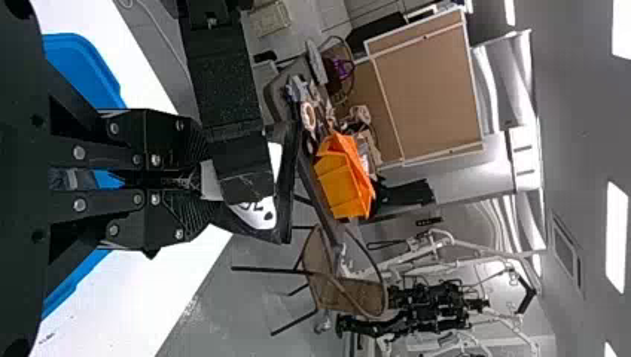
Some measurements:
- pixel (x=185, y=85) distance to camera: 6.2 feet
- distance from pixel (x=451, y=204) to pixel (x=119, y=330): 16.0 feet
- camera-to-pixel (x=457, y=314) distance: 8.9 feet
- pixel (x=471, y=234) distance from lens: 16.0 feet
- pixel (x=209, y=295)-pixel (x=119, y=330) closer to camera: pixel (x=119, y=330)
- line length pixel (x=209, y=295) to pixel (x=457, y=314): 6.8 feet
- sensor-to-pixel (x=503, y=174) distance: 15.2 feet
